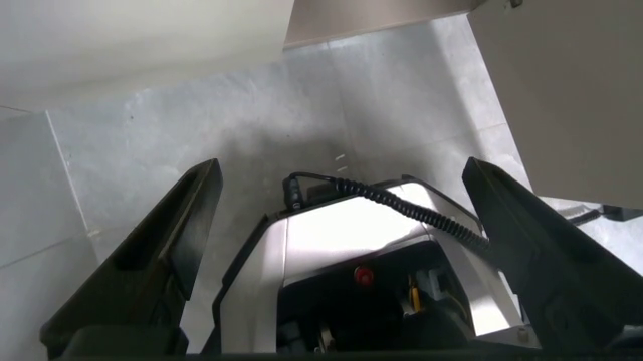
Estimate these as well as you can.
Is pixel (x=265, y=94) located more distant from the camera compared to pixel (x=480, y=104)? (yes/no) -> no
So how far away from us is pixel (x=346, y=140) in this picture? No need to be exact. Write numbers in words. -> seventy centimetres
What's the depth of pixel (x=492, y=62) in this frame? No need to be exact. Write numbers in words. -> sixty-two centimetres
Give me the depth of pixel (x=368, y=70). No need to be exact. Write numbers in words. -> sixty-eight centimetres
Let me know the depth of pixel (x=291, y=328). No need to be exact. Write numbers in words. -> forty-nine centimetres
